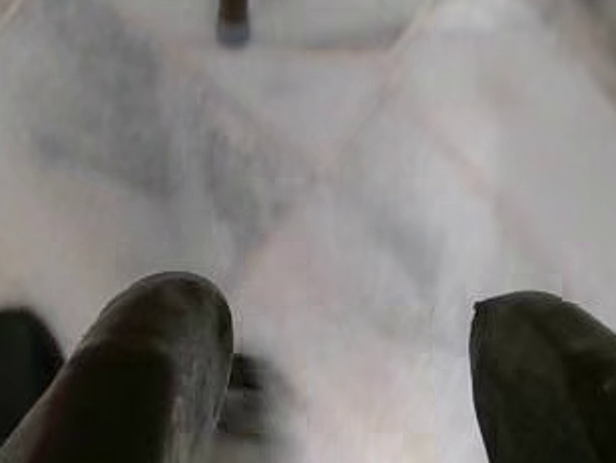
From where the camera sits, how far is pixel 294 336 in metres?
0.642

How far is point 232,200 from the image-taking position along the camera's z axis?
642 mm

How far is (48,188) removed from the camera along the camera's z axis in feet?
2.100

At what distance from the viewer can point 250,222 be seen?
642 mm

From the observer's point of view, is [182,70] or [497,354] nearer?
[497,354]

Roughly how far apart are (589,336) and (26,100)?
625mm

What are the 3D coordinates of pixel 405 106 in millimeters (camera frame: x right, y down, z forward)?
(76, -99, 646)

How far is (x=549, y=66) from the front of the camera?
64.9cm

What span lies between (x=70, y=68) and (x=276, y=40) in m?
0.163

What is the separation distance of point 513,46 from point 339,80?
141 mm

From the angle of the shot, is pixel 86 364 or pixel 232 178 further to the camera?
pixel 232 178

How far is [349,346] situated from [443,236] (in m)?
0.115

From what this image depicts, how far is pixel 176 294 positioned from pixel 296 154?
557 mm

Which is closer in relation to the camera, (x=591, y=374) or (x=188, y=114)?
(x=591, y=374)

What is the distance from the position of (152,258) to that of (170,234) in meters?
0.024

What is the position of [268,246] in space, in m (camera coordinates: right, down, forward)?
(-0.033, 0.012, 0.642)

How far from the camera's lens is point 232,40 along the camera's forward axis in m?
0.643

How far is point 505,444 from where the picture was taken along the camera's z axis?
0.088 m

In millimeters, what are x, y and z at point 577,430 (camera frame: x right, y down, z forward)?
(23, 17, 68)

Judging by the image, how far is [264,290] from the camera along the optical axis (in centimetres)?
64.2

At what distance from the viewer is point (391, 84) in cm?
64.6
